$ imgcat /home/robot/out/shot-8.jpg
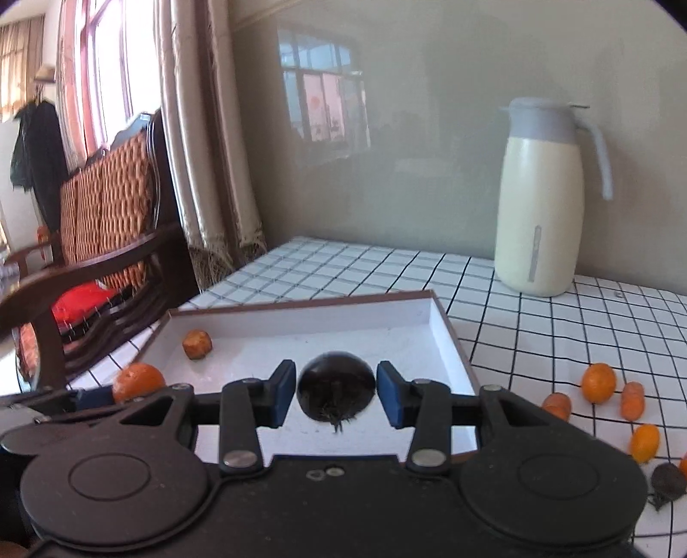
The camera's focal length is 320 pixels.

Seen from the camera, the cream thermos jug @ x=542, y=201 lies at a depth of 32.7 cm.
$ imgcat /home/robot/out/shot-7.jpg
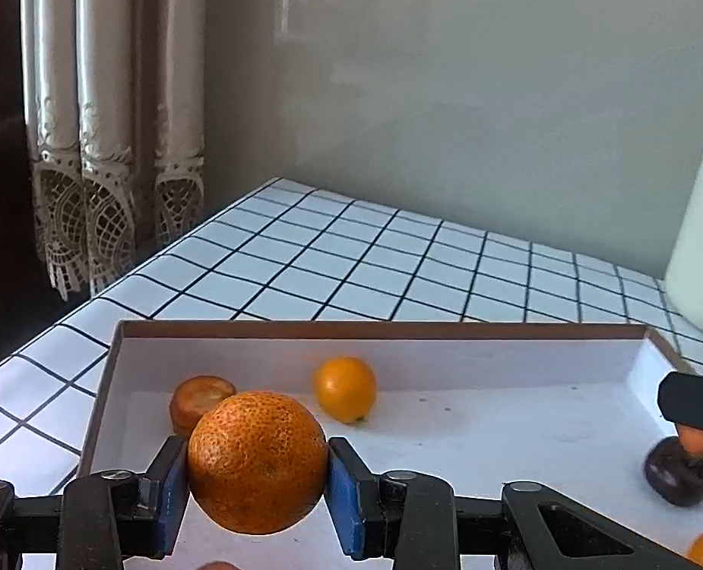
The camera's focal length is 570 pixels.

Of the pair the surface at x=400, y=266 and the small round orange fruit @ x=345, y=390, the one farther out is the surface at x=400, y=266.
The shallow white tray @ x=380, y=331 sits 29.8 cm from the camera.
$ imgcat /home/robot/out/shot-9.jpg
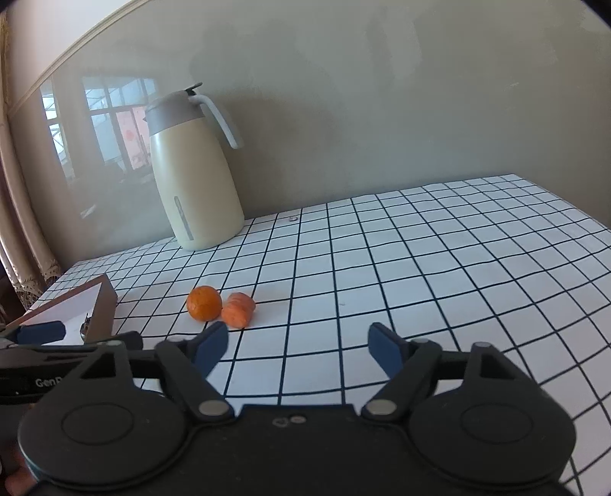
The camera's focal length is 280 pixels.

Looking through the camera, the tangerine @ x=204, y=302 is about 28.0 cm away.
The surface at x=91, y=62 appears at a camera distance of 39.5 cm.
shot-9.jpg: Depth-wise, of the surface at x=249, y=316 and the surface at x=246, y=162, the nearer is the surface at x=249, y=316.
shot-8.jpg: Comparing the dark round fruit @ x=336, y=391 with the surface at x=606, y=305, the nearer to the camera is the dark round fruit @ x=336, y=391.
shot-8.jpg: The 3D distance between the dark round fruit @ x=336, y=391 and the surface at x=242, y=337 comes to 27.6 cm.
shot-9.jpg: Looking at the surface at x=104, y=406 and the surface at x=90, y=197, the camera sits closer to the surface at x=104, y=406.
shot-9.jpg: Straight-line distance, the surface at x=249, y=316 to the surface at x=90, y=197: 58.1 cm.
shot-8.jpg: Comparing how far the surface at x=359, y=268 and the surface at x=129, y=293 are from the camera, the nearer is the surface at x=359, y=268.
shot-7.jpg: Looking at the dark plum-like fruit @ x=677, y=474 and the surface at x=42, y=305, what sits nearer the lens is the dark plum-like fruit @ x=677, y=474.
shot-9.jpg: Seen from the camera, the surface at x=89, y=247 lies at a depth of 61.7 cm.
